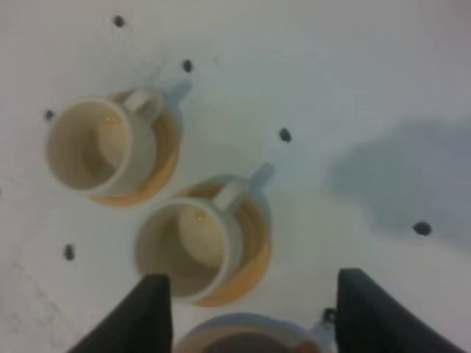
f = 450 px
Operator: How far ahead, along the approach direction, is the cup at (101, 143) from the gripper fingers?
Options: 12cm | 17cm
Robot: 17cm
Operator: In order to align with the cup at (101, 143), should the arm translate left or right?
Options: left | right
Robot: left
